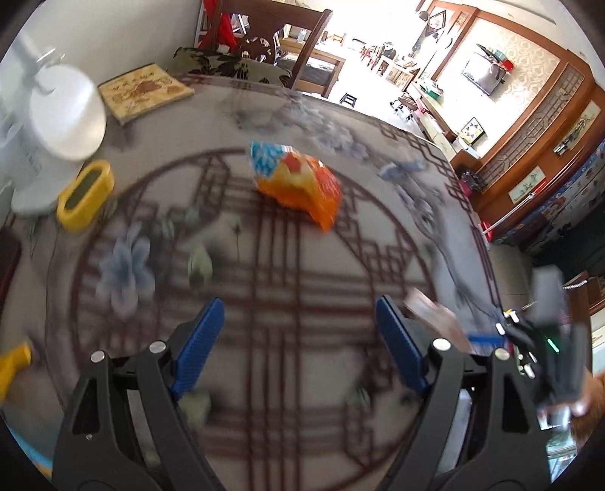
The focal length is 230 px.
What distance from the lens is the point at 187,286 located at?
193 millimetres

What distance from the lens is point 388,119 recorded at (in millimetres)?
2406

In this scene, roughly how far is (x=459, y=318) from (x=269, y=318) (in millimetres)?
277

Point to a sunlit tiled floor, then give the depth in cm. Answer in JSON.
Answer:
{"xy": [378, 94], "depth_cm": 281.9}

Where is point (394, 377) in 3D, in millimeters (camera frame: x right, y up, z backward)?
(101, -152, -204)

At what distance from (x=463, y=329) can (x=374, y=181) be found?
27.3 centimetres

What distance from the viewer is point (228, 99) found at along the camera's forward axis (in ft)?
1.174

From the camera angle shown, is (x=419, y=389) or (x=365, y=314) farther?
(x=365, y=314)

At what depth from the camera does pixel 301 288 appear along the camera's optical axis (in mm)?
227

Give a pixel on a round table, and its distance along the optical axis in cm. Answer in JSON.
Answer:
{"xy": [434, 241], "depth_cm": 33.0}

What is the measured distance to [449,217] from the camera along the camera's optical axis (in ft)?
1.261

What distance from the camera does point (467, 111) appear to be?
217.3 cm

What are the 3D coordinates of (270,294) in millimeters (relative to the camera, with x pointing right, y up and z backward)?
(-29, -54, -215)

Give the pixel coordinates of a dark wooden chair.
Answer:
(268, 24)

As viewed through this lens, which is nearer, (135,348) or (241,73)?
(135,348)

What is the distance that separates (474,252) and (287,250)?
1.223ft

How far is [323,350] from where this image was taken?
7.94 inches

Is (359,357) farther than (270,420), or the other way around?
(359,357)

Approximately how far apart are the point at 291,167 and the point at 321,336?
0.166 metres

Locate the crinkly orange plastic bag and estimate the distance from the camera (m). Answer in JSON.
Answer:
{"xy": [298, 181], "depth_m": 0.225}

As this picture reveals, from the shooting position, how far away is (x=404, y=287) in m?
0.267
